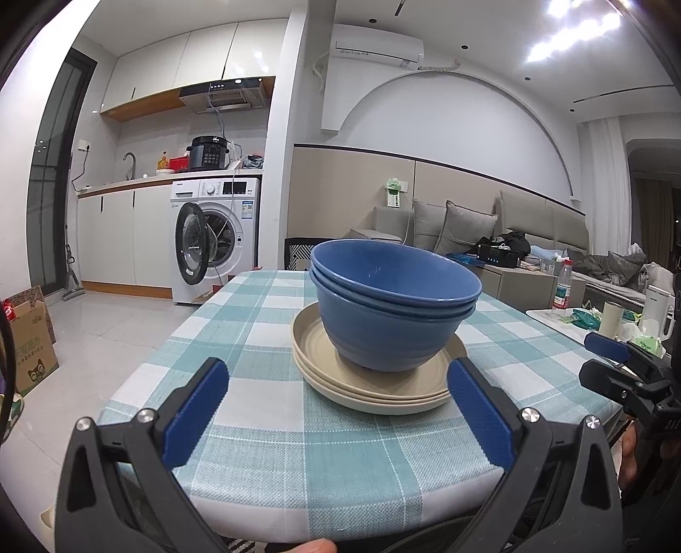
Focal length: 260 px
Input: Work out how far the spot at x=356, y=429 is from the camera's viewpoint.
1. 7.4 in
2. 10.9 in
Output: 1
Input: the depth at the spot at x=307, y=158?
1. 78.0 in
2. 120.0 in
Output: 1
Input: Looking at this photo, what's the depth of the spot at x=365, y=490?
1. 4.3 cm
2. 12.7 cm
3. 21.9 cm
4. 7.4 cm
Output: 2
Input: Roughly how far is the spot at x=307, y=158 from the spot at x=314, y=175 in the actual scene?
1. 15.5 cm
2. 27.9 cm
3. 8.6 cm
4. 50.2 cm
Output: 1
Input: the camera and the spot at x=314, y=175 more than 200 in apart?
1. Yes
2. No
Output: 2
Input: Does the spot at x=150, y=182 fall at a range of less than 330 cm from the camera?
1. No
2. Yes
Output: 2
